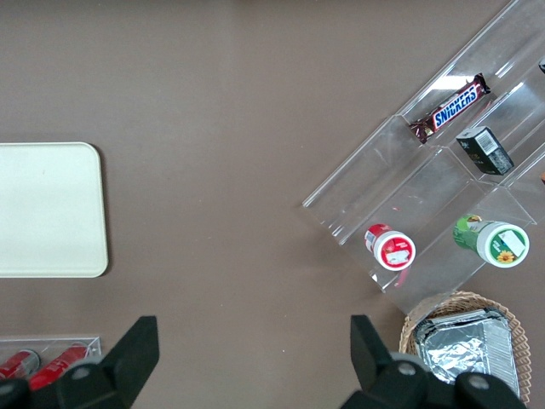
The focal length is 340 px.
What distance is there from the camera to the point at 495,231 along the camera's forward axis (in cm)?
39.2

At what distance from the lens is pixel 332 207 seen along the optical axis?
616 mm

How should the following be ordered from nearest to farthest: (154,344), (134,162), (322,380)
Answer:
(154,344) < (134,162) < (322,380)

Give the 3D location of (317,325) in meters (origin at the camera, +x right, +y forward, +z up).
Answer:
(0.076, 0.651, -0.239)

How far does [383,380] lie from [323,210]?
1.730 ft

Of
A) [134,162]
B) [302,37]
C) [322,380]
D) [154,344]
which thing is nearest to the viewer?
[154,344]

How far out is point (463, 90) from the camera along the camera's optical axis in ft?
1.724

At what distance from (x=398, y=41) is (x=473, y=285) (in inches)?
17.98

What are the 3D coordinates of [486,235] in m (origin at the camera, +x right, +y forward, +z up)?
(0.246, 0.400, -0.040)

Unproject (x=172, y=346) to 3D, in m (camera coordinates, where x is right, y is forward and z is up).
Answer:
(-0.207, 0.666, -0.284)

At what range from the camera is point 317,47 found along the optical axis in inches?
22.91

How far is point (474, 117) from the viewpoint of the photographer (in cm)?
56.7

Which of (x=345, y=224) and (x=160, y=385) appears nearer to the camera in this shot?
(x=345, y=224)

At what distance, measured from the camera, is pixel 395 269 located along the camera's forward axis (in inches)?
16.76

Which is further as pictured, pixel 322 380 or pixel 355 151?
pixel 322 380

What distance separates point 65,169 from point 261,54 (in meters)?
0.415

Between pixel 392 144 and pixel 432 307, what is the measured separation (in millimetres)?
279

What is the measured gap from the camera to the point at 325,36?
579mm

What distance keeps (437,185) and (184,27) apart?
1.708ft

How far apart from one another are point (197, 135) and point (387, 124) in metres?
0.337

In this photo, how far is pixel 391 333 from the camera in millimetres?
656

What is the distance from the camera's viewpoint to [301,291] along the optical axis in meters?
0.642
